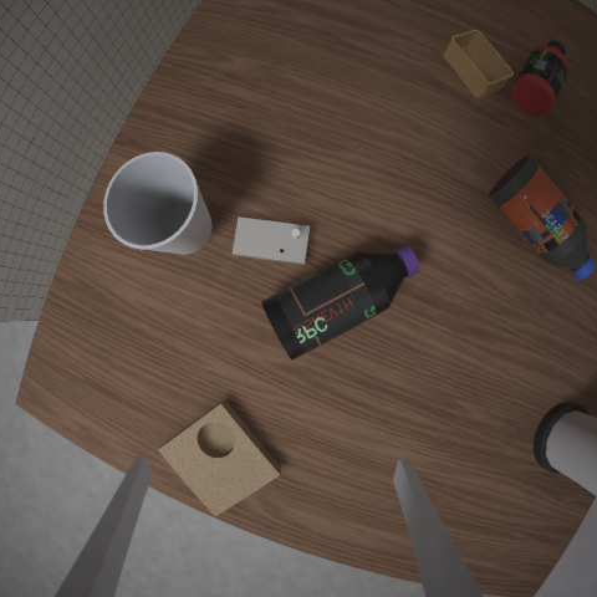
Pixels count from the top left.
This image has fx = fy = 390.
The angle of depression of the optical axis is 88°.
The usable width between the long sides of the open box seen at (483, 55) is 4.8 centimeters.
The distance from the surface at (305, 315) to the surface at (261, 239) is 10.2 centimeters.
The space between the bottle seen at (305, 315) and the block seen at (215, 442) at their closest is 8.6 centimeters.
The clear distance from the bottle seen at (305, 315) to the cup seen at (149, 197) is 8.5 centimeters.
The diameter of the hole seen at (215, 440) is 4.0 centimeters.
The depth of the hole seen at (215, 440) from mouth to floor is 1.6 centimeters.
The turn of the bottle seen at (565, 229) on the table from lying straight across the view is 45°.
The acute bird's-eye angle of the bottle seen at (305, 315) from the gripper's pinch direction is 28°.
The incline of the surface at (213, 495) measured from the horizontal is 0°.
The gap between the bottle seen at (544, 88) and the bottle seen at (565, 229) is 9.6 centimeters.
